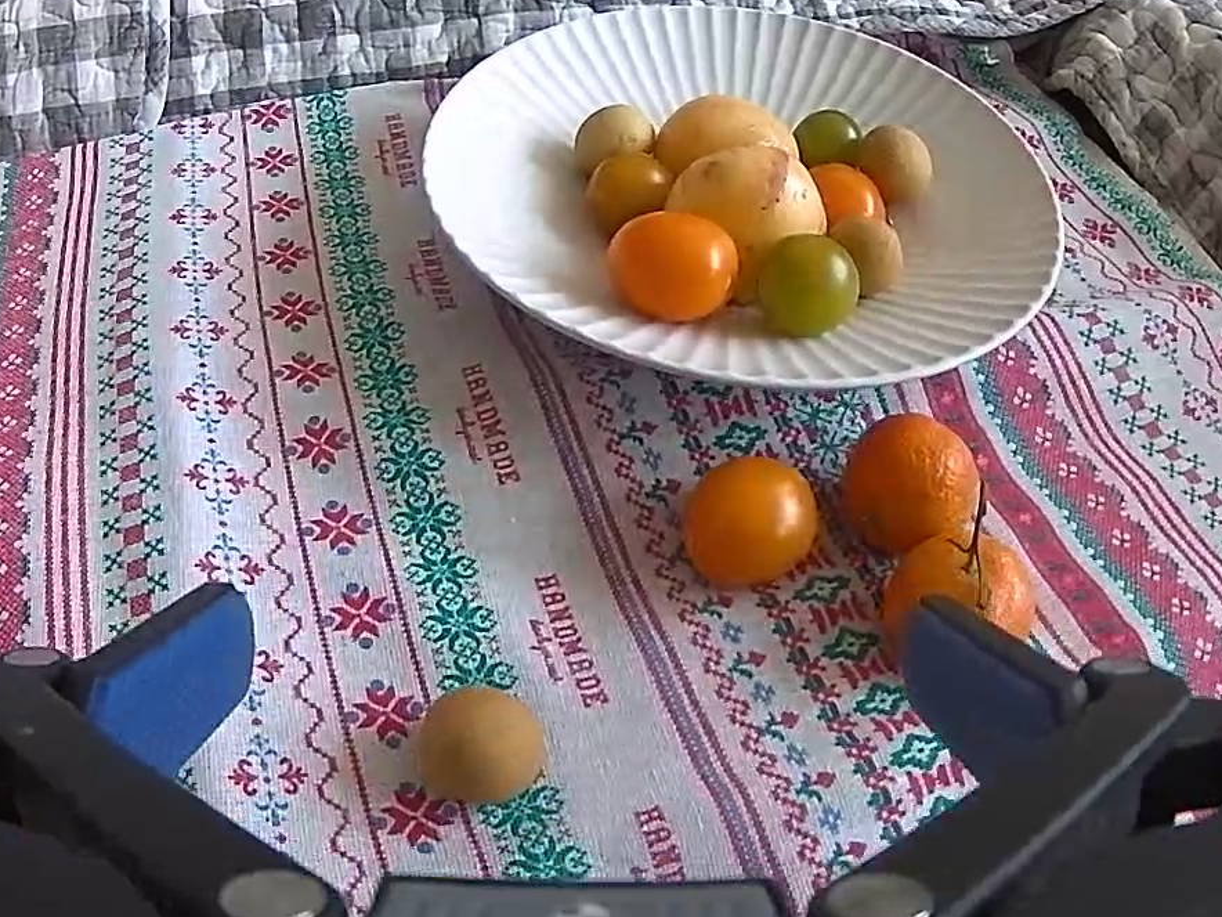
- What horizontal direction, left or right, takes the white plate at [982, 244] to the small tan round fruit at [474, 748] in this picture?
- Left.
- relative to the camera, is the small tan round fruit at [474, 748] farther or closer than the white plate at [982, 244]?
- Closer.
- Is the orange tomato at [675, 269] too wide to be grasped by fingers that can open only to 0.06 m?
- No.
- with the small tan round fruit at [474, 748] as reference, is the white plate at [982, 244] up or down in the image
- Up.
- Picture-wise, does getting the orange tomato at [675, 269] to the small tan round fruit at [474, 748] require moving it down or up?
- Down.
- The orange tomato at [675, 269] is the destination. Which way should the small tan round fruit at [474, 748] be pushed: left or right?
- Right.
